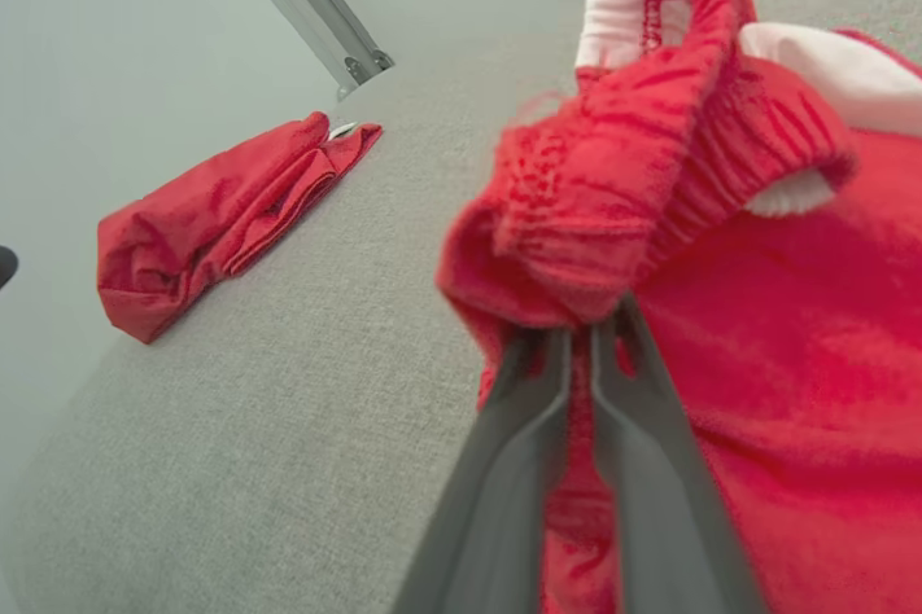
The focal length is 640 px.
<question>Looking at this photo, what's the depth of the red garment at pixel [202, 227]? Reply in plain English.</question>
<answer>The range from the camera to the red garment at pixel [202, 227] is 40.3 centimetres.</answer>
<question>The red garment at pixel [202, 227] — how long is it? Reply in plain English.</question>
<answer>Measured end to end, the red garment at pixel [202, 227] is approximately 17.6 centimetres.</answer>
